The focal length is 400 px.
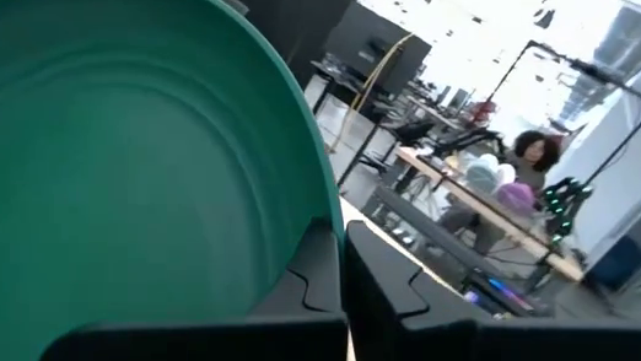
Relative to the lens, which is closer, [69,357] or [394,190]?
[69,357]

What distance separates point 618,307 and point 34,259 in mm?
5979

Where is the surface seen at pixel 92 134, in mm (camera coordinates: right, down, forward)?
(-87, -18, 149)

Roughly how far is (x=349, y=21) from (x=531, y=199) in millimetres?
1748

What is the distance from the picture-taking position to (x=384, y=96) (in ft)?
9.35

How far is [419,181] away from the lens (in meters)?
3.18

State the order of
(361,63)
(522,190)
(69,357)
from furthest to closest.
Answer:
1. (361,63)
2. (522,190)
3. (69,357)

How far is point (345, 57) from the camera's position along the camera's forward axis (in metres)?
2.88

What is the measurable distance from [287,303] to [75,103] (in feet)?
0.44

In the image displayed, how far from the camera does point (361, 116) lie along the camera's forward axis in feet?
9.53

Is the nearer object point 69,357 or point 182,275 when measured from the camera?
point 69,357

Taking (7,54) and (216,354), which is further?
(7,54)

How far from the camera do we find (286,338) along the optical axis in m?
0.04

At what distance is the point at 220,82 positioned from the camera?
142 mm

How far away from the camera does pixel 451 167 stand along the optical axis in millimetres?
2662

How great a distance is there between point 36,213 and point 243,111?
0.289 feet

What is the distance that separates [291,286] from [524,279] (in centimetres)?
297.9

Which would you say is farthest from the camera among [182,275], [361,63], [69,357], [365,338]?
[361,63]

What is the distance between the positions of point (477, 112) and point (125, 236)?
3.42m

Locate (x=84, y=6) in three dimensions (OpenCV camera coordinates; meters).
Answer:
(-0.089, -0.065, 0.144)

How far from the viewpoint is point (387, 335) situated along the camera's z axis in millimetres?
69

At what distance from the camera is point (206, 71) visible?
143 mm

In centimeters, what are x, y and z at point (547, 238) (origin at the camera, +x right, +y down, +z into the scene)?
(135.9, 35.0, 241.9)
